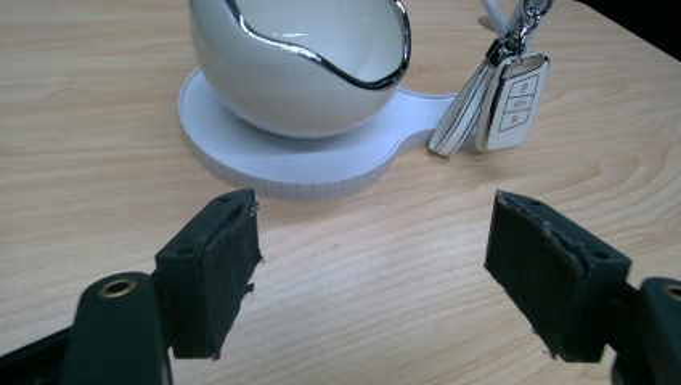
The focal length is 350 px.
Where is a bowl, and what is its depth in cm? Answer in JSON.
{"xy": [304, 60], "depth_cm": 17.0}
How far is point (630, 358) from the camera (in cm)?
6.2
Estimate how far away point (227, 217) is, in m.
0.084
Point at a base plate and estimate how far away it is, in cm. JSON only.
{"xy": [294, 169], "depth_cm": 22.4}
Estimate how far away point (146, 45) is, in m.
0.305
